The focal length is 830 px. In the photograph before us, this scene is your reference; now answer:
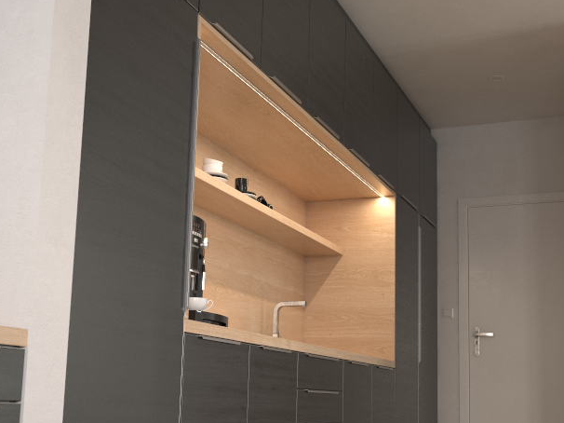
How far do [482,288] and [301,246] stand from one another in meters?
1.77

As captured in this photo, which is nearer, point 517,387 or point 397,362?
point 397,362

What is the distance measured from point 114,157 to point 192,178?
0.44 meters

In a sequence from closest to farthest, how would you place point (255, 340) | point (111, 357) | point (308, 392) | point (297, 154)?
point (111, 357) < point (255, 340) < point (308, 392) < point (297, 154)

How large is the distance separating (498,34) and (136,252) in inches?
125

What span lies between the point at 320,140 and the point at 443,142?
2540 millimetres

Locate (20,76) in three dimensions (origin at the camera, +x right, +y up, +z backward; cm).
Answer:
(-67, 34, -211)

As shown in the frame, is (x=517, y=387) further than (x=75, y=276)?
Yes

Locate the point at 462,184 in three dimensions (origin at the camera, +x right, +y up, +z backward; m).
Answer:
(1.36, 0.20, -6.31)

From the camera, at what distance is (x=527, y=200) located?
6.09m

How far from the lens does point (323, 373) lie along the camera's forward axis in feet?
12.5

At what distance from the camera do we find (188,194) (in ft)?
8.90

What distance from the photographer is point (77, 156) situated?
2.16m

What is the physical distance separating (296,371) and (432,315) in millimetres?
2705

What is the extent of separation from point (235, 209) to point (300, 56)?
804 millimetres

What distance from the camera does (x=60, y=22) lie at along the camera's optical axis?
2.14 meters

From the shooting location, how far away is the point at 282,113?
12.3 feet

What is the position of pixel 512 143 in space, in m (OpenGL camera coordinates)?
(1.71, 0.50, -6.24)

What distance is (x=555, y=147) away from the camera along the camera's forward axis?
6111mm

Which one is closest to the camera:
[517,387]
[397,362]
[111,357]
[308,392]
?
[111,357]

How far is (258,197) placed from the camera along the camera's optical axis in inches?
185

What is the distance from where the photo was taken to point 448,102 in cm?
592

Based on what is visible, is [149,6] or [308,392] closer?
[149,6]
